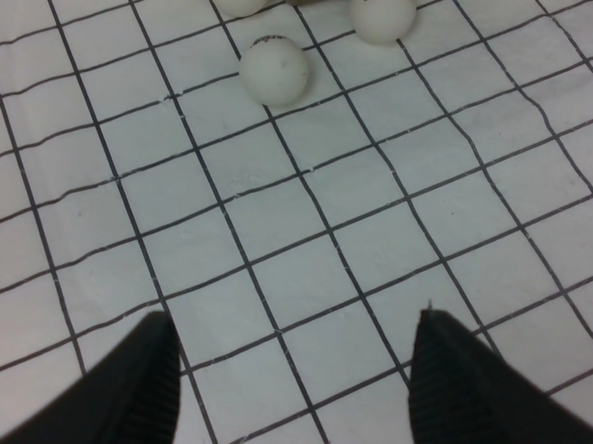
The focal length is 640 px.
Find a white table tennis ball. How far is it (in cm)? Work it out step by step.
Pixel: (273, 64)
Opposite edges: (248, 49), (301, 93)
Apparent size = √((301 - 248)² + (93 - 49)²) = 69 px
True size ≈ 3.8 cm
Distance from the camera = focal length × true size / apparent size = 640 × 3.8 / 69 = 35.2 cm
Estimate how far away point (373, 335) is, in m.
0.325
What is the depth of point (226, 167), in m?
0.367
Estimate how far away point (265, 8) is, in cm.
41.6
